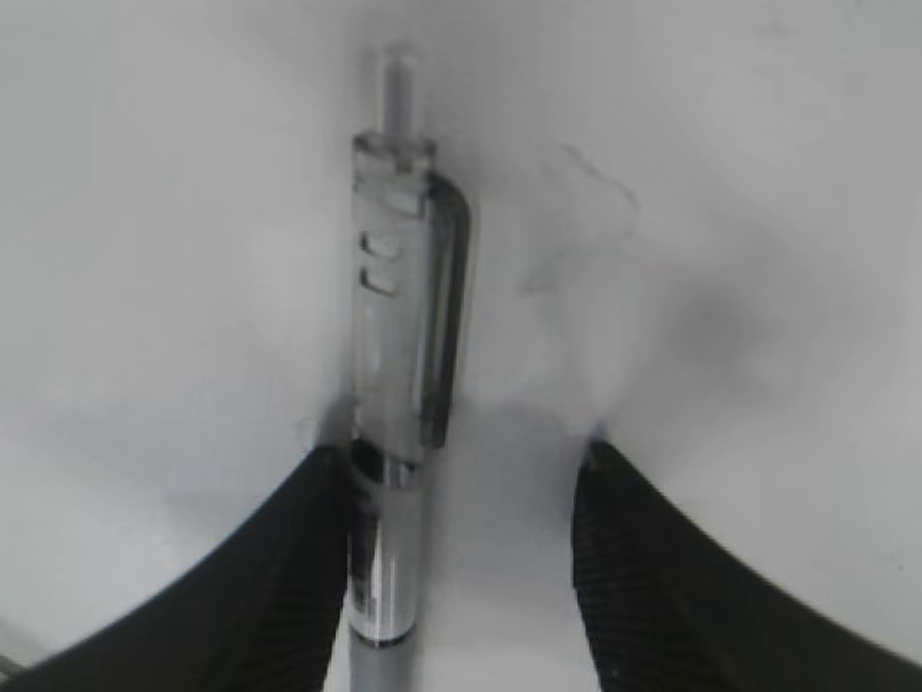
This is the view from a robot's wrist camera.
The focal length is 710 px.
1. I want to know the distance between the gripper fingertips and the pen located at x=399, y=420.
around 0.021 metres
